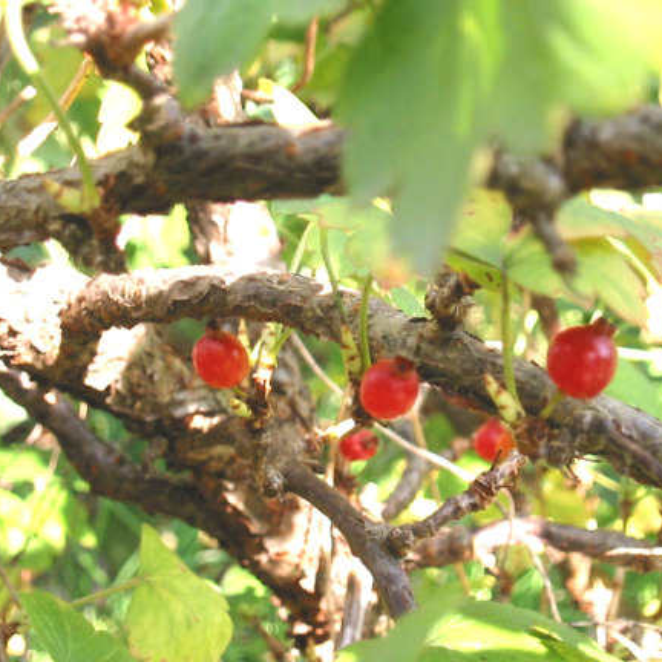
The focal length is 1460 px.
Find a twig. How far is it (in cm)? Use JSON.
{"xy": [356, 535], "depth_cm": 20.9}
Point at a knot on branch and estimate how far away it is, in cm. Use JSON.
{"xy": [449, 298], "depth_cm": 18.4}
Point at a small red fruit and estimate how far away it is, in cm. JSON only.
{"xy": [583, 359], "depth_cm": 17.0}
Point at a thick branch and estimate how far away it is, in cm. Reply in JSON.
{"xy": [586, 544], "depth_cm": 26.3}
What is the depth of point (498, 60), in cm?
12.3
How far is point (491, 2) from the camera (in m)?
0.124
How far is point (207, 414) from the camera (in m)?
0.248
